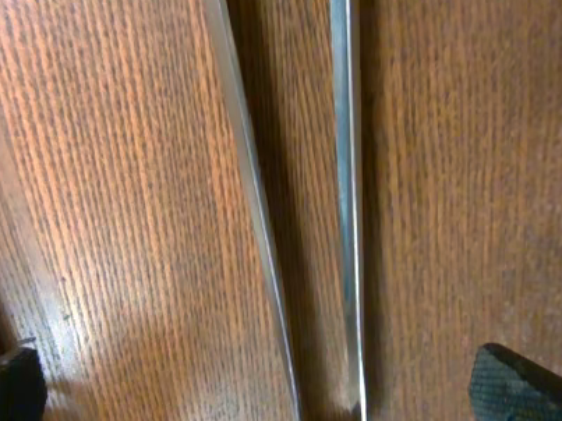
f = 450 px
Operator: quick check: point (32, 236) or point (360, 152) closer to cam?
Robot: point (360, 152)
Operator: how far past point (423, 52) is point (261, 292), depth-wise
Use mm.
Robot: 26
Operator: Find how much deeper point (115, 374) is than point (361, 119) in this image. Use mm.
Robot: 32
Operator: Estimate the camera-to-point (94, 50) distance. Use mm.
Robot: 126
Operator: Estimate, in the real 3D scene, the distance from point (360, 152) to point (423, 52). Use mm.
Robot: 33
